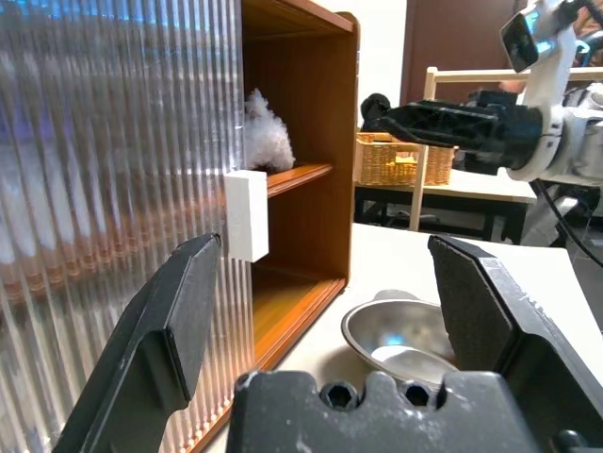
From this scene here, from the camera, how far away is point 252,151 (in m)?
0.403

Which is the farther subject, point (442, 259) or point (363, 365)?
point (363, 365)

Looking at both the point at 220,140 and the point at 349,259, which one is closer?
the point at 220,140

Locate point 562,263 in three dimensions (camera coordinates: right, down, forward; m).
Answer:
(0.443, 0.059, 0.625)

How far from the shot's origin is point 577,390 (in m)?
0.062

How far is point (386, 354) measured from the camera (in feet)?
1.197

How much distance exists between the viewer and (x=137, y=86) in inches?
7.11

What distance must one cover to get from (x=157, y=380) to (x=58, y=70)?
0.138 metres

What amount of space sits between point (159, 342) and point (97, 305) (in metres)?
0.131

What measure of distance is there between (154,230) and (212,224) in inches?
1.93

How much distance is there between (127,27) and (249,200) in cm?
11.5

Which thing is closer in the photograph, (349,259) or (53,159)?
(53,159)

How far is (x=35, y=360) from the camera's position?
156 millimetres

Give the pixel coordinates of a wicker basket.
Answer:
(400, 160)

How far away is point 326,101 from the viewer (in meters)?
0.460

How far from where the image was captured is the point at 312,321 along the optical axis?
1.396ft

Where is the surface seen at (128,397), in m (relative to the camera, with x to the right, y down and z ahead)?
(-0.030, 0.029, 0.063)

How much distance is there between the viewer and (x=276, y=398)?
60 mm
